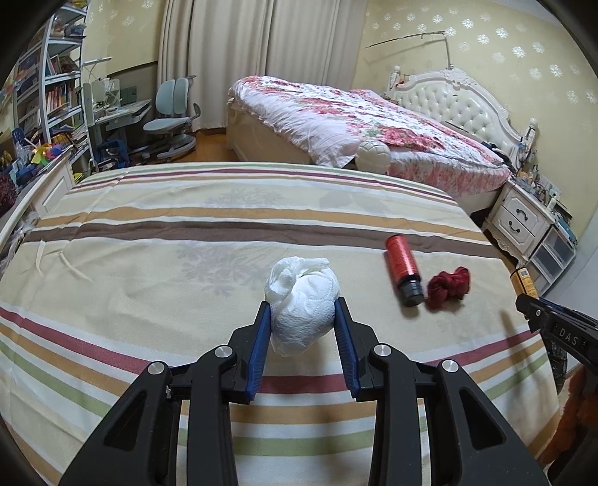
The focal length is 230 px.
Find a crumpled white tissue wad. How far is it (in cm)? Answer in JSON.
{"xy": [302, 299], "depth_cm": 11.0}
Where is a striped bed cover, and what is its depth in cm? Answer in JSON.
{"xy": [150, 239], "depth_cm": 19.5}
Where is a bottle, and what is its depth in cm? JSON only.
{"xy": [402, 267], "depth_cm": 18.4}
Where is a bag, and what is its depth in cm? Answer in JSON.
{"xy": [449, 286], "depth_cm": 17.1}
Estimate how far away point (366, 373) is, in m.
0.069
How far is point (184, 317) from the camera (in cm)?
14.5
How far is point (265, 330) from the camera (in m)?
0.097
